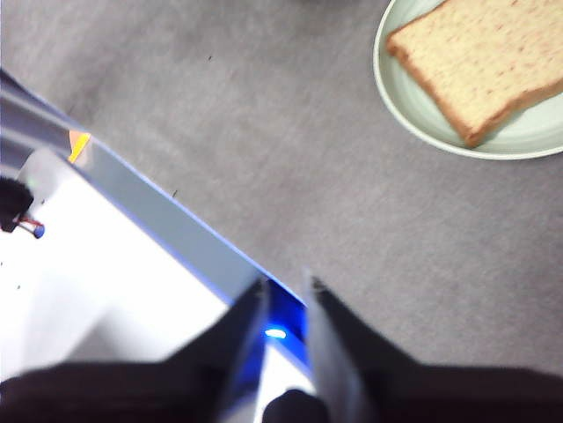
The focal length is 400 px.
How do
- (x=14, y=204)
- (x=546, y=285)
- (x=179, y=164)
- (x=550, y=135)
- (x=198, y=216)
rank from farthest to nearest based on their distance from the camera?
(x=14, y=204) → (x=179, y=164) → (x=198, y=216) → (x=550, y=135) → (x=546, y=285)

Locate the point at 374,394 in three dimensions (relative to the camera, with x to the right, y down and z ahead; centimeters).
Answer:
(1.4, 3.0, 6.5)

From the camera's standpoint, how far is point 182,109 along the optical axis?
1.400 feet

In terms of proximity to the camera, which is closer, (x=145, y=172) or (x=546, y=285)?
(x=546, y=285)

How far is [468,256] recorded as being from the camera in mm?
283

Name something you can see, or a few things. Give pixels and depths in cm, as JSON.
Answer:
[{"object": "bread", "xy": [483, 62], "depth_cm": 30.5}, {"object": "pale green plate", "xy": [413, 110], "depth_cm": 32.5}]

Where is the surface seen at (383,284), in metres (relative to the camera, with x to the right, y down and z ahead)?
(0.073, 0.056, 0.302)

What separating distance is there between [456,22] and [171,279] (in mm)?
331

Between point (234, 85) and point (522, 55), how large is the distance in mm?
254

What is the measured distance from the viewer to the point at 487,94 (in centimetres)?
29.7

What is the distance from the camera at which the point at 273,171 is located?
0.363m

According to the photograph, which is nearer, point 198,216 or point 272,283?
point 272,283

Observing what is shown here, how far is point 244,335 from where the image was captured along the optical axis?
9.0 centimetres

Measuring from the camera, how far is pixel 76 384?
0.054m

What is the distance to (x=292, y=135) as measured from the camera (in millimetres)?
363

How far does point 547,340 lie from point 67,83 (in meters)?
0.580

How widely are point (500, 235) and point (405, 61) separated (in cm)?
15.8

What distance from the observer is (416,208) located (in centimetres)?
30.5
